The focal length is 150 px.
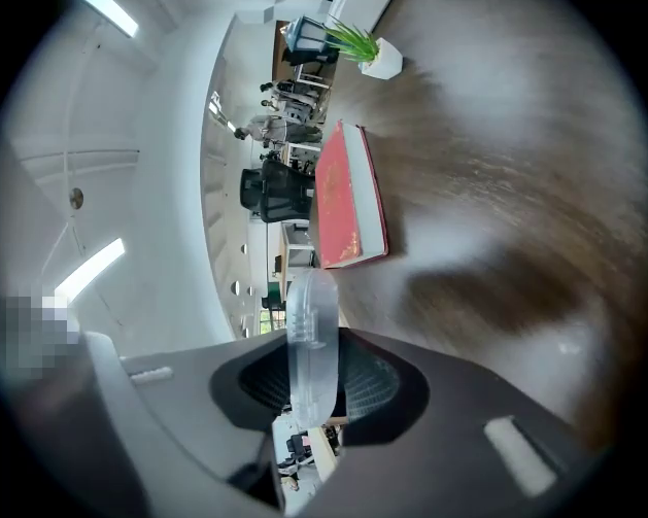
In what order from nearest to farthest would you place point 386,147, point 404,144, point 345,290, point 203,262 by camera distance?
point 404,144 → point 386,147 → point 345,290 → point 203,262

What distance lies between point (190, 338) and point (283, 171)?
205.02 inches

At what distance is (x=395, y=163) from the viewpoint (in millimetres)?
184

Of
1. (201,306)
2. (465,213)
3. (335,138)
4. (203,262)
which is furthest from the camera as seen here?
(201,306)

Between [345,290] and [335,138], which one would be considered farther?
[345,290]

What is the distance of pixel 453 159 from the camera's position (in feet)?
0.35

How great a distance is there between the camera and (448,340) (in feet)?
0.39

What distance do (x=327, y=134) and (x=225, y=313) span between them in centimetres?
430.9

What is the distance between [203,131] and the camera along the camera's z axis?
158.8 cm

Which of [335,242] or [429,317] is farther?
[335,242]

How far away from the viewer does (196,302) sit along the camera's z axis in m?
2.95

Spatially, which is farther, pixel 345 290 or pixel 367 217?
pixel 345 290

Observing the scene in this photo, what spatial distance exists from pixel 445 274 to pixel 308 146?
290.3 cm

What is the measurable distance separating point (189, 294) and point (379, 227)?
4121 mm

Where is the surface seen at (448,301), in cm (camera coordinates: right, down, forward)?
(12.2, 4.2, 12.5)

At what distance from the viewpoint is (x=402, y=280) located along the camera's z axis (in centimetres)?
18.7

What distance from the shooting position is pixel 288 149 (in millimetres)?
2130

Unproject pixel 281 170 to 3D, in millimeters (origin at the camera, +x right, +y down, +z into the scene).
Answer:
(-329, -688, 1080)

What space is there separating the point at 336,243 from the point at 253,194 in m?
1.00

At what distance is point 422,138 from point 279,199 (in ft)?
3.71

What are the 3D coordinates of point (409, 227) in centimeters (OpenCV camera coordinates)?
(10.5, -3.9, 17.4)

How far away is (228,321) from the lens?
3577 millimetres

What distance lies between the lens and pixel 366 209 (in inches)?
8.25
